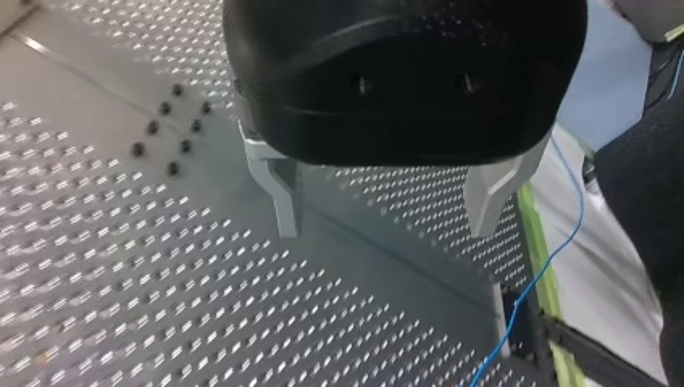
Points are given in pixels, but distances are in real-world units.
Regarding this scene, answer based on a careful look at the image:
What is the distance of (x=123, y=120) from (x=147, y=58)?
3.47 inches

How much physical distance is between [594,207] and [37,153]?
103.9 centimetres

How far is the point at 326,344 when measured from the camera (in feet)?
1.367

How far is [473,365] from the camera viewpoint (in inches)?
20.42

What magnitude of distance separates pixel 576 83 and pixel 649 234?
507 millimetres

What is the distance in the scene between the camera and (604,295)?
82.5cm

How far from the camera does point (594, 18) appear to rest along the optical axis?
143.8 cm

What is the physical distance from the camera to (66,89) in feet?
1.300

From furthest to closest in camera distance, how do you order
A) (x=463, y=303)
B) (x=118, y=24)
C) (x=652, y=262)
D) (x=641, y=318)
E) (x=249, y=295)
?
(x=652, y=262)
(x=641, y=318)
(x=463, y=303)
(x=118, y=24)
(x=249, y=295)

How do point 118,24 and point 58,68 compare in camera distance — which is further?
point 118,24

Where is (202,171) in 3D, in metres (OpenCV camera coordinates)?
(-0.129, -0.033, 0.435)

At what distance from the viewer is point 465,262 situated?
0.615 meters

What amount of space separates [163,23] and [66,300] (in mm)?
320

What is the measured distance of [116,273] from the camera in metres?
0.341

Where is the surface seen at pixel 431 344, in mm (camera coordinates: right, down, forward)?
(85, 137, 496)

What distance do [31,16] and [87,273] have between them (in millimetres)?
240

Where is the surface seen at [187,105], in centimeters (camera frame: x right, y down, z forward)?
(-15.2, -9.8, 46.8)

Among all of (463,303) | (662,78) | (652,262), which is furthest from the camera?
(662,78)

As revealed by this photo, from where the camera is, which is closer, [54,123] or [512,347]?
[54,123]

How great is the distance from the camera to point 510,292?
63.4cm

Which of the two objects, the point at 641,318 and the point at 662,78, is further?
the point at 662,78

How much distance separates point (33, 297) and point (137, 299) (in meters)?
0.062

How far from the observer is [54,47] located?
41.0 centimetres
